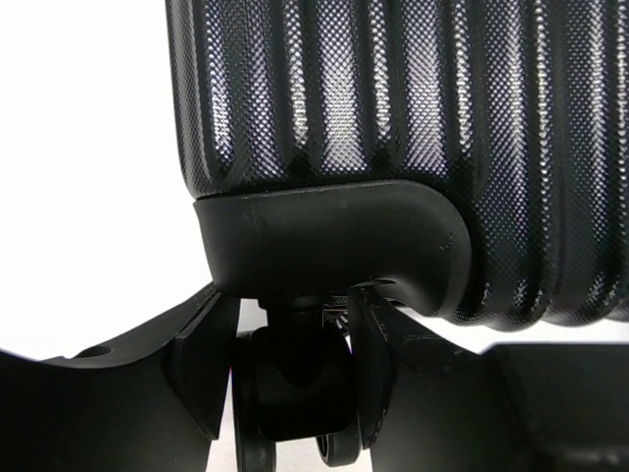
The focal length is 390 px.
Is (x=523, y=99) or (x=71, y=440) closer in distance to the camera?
(x=71, y=440)

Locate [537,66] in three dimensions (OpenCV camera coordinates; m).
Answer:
(0.067, -0.050, 0.111)

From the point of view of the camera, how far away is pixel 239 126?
4.51 inches

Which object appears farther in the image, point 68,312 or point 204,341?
point 68,312

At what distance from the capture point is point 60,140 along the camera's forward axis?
0.283 metres

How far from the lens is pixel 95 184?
11.26 inches

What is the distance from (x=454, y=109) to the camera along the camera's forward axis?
11.3 cm

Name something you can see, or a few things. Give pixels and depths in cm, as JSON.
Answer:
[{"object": "black caster wheel", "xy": [295, 385], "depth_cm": 12.9}]

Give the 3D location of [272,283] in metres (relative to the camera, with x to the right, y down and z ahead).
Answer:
(-0.011, 0.014, 0.121)

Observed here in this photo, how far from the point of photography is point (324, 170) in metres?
0.118

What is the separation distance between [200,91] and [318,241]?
0.189 feet

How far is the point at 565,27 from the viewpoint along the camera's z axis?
11.0 cm

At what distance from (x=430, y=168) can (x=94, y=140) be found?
0.861 ft

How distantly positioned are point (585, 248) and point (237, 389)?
0.398 feet

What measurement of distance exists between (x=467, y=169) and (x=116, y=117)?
0.264m

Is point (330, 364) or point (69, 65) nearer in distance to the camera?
point (330, 364)

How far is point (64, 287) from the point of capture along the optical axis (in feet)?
0.942

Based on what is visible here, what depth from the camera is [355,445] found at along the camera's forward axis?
0.132 m
